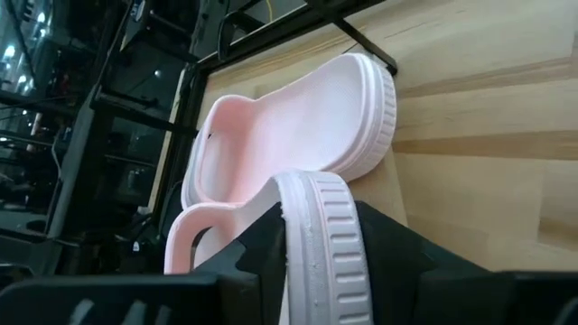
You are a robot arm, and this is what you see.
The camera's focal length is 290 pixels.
what depth is the pink slide near <318, 126> at
Tell me briefly.
Answer: Close to 7.2 inches.
From the wrist camera's point of view, how high or low is the pink slide near <318, 126> relative to the gripper's aim? Answer in a sentence.
Answer: Move 0.5 inches up.
